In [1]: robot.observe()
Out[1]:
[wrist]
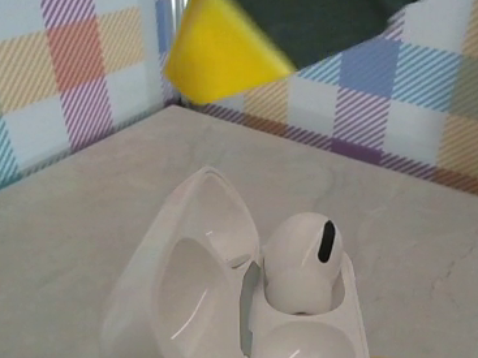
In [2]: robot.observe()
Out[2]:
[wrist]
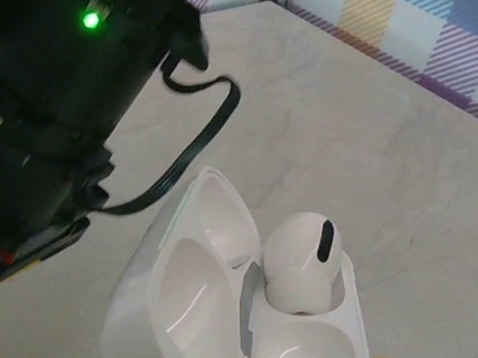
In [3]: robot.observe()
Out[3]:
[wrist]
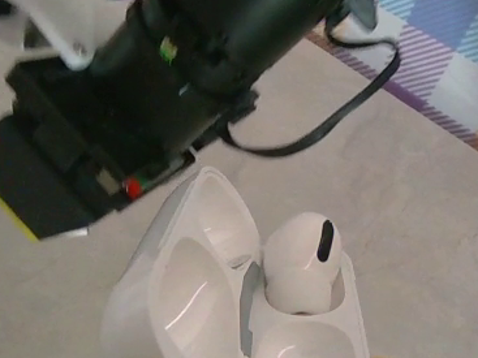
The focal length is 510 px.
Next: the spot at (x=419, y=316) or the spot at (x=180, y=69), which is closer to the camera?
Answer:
The spot at (x=180, y=69).
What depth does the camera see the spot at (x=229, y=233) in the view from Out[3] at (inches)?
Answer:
4.0 inches.
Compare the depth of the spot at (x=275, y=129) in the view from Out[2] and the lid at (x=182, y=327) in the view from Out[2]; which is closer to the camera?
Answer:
The lid at (x=182, y=327) in the view from Out[2].
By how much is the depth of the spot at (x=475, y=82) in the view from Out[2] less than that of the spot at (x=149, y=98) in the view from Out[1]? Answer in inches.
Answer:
6.6 inches.
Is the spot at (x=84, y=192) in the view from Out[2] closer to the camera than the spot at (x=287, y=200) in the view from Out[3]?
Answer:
Yes.
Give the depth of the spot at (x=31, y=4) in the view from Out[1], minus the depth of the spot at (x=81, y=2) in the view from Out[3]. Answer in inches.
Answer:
17.1 inches.
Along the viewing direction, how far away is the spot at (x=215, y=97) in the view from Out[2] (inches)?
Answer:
23.8 inches.
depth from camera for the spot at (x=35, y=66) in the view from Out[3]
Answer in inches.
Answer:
8.2 inches.
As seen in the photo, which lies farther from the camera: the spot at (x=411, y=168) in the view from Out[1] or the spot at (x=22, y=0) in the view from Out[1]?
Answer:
The spot at (x=411, y=168) in the view from Out[1].
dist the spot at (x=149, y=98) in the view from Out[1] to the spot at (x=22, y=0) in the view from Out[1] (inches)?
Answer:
11.1 inches.
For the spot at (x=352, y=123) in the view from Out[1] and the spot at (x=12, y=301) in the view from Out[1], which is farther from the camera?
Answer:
The spot at (x=352, y=123) in the view from Out[1].
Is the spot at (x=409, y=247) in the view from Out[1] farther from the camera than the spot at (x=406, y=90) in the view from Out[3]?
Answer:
No.
